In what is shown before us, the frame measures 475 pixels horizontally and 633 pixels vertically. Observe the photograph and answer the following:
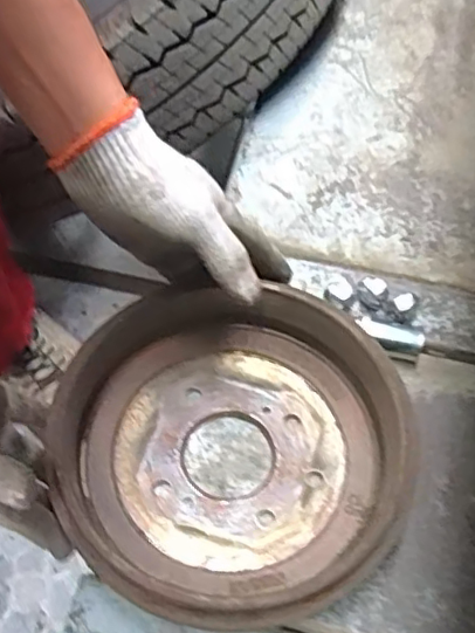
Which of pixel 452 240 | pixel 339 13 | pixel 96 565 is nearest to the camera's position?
pixel 96 565

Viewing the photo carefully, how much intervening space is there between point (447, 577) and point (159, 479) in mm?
220

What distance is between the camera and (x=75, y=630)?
1.446ft

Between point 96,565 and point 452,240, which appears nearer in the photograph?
point 96,565

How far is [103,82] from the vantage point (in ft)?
1.356

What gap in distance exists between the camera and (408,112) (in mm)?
701

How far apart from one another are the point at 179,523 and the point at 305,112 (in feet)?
1.411

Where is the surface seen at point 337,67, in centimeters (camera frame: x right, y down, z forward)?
(10.0, -25.3, 73.5)

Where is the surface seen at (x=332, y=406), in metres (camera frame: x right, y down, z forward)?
(0.074, 0.074, 0.532)

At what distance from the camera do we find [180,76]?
2.010 ft

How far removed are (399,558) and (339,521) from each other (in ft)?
0.162

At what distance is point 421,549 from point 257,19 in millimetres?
468

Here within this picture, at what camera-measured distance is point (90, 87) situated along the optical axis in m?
0.409

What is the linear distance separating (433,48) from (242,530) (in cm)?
55.1

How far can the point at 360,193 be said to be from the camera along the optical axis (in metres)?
0.650

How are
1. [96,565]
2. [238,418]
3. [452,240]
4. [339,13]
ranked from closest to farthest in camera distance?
[96,565] → [238,418] → [452,240] → [339,13]

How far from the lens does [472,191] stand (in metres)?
0.655

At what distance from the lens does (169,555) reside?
1.525ft

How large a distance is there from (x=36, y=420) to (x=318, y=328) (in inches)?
8.83

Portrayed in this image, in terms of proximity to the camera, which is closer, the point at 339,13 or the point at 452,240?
the point at 452,240

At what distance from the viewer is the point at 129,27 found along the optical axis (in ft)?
1.906

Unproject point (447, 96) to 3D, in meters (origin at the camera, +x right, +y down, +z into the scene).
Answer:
(0.206, -0.214, 0.714)
